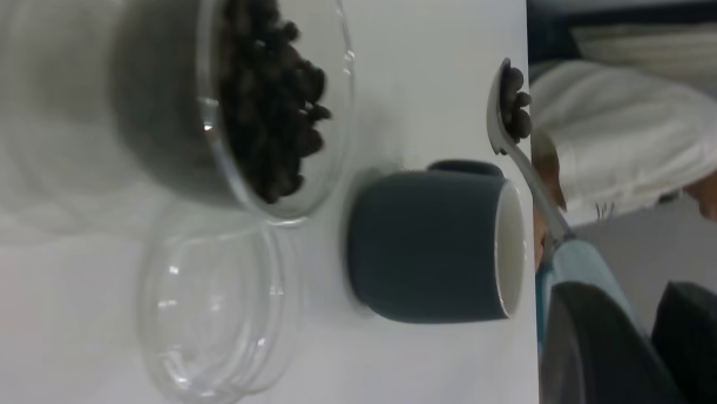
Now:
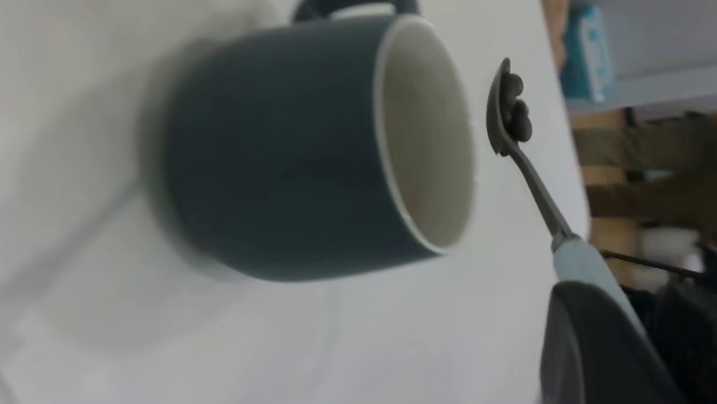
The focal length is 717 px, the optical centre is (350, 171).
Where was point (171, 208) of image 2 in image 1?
[345, 260]
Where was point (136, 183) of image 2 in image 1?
[336, 237]
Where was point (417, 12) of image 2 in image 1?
[505, 190]
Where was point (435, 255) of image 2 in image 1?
[504, 318]
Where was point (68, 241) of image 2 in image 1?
[308, 252]
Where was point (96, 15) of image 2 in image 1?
[342, 140]
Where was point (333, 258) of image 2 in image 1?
[445, 309]
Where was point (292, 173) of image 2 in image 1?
[439, 249]
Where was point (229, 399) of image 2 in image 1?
[343, 395]
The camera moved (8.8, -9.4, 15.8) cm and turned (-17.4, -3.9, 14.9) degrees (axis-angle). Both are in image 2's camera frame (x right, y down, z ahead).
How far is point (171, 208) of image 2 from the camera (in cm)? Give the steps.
In image 1: (345, 260)
Lens distortion: small
With the camera's turn undone = (345, 260) rotated by (17.4, 3.9, -14.9) degrees = (389, 35)
Parallax in x = 389 - 171 = 218 px
Pixels from centre = 389 - 350 = 39 px
Depth = (focal length * move right - pixels from centre * move ahead) / parallax = (717 * 8.8 - 39 * 15.8) / 218 = (6309.6 - 616.2) / 218 = 5693.4 / 218 = 26.1 cm
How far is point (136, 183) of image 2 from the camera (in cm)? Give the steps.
In image 1: (336, 237)
Lens distortion: small
With the camera's turn undone = (336, 237) rotated by (17.4, 3.9, -14.9) degrees = (374, 14)
Parallax in x = 374 - 136 = 238 px
Pixels from centre = 374 - 350 = 24 px
Depth = (focal length * move right - pixels from centre * move ahead) / parallax = (717 * 8.8 - 24 * 15.8) / 238 = (6309.6 - 379.2) / 238 = 5930.4 / 238 = 24.9 cm
